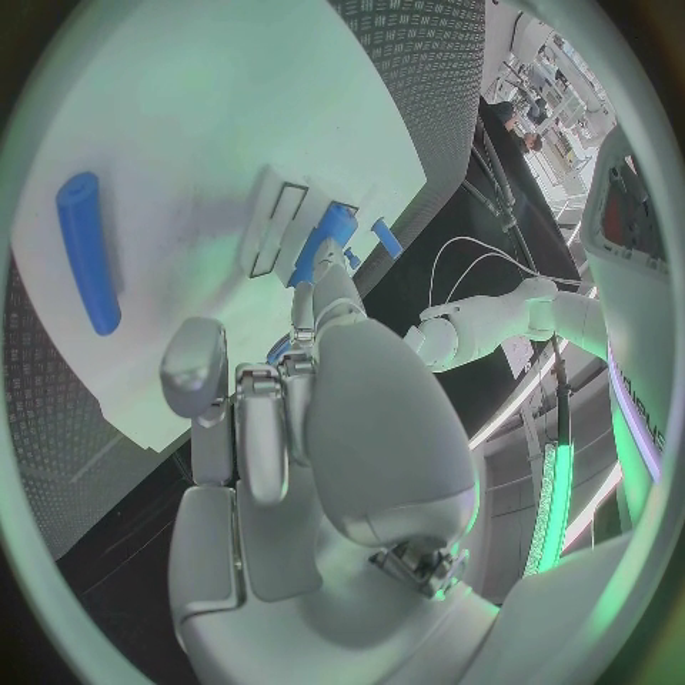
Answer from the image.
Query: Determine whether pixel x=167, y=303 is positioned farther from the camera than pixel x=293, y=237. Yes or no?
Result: no
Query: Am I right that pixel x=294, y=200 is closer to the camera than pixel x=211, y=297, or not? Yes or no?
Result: yes
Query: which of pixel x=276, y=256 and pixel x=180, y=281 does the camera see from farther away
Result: pixel x=276, y=256
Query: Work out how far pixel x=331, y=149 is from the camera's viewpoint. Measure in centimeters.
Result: 9.2cm
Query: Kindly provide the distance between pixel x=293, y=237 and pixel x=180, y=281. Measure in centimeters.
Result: 6.9cm
